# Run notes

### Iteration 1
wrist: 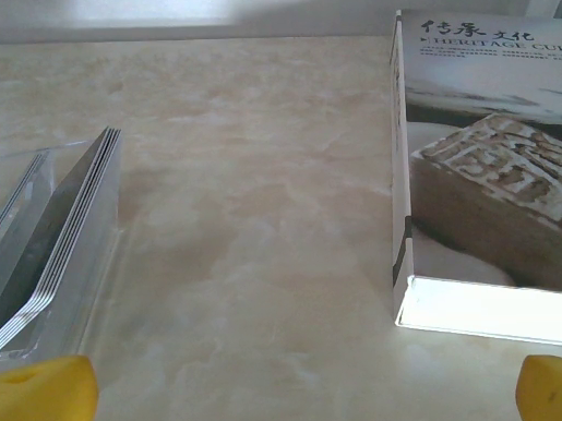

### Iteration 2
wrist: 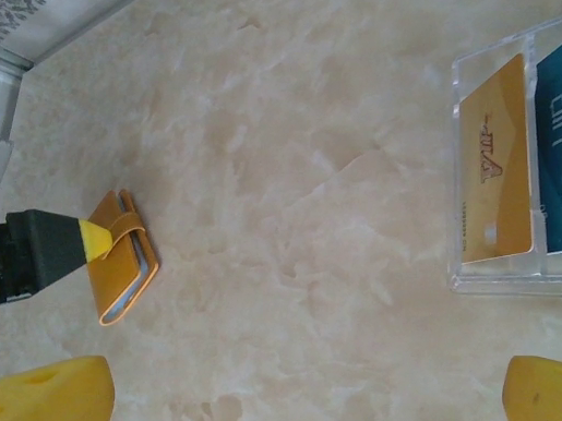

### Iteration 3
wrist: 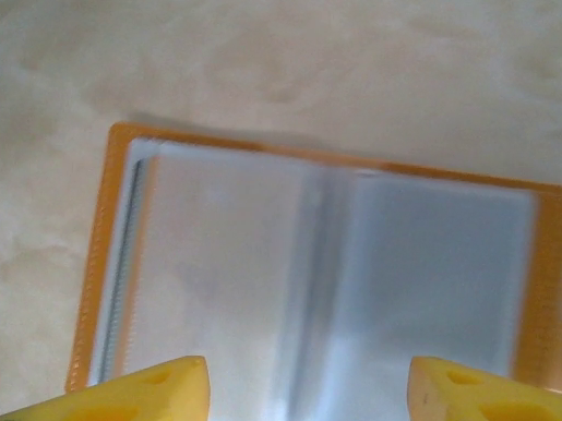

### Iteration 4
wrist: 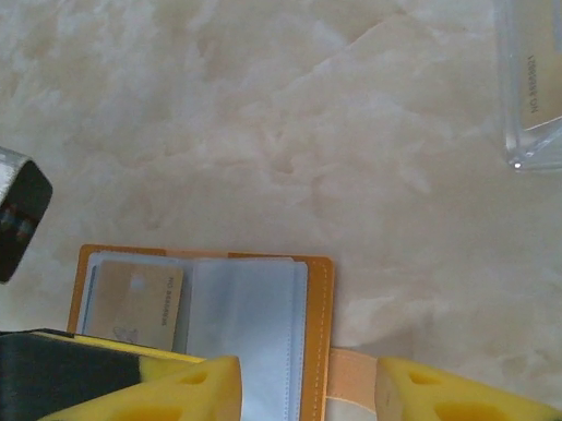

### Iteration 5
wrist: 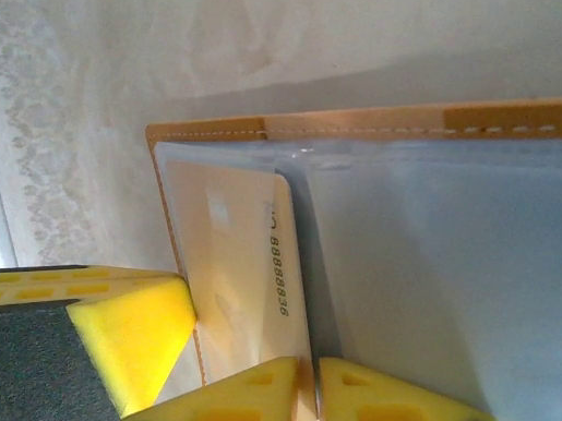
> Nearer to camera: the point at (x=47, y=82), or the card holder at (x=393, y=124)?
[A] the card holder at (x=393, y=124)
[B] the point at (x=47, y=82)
A
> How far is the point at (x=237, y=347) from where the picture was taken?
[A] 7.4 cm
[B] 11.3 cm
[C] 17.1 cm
B
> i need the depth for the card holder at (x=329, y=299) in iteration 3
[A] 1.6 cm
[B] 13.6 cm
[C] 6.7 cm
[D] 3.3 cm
B
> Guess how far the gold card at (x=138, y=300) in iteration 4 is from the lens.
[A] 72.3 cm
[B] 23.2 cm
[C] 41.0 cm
B
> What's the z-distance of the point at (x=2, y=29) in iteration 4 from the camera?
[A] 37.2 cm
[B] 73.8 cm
A
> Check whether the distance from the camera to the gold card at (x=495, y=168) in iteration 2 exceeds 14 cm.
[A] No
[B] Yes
B
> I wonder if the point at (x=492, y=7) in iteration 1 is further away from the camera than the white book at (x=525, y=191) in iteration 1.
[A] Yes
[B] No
A
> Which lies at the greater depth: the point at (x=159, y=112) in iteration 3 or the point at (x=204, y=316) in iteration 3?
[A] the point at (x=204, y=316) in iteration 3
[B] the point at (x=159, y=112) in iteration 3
B
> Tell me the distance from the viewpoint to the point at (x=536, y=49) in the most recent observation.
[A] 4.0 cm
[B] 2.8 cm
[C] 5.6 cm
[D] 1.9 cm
C
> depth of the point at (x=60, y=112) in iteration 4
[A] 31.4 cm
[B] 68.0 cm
A
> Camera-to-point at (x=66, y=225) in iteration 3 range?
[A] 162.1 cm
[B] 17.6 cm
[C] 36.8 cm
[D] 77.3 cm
B
